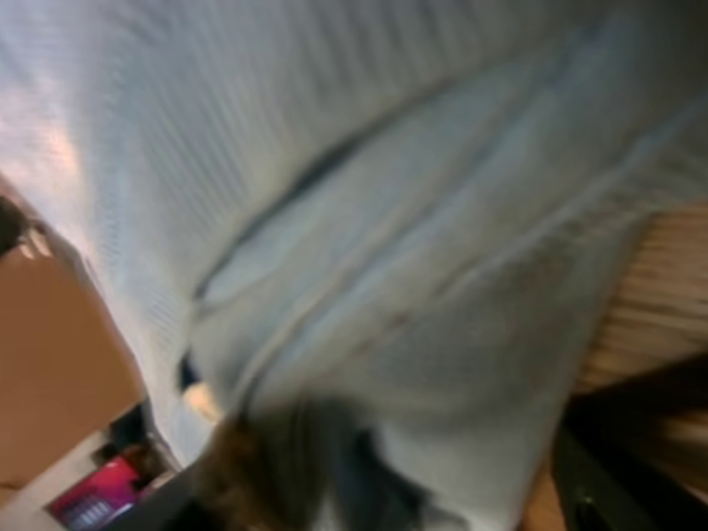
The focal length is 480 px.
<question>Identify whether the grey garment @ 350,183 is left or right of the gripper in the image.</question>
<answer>left</answer>
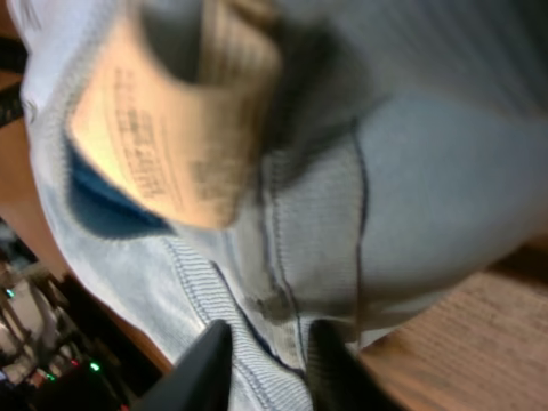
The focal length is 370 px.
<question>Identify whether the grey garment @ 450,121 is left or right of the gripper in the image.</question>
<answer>right</answer>
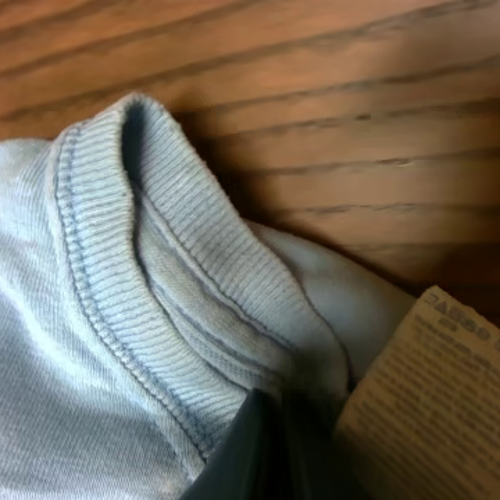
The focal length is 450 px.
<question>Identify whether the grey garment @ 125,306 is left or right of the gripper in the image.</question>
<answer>left</answer>
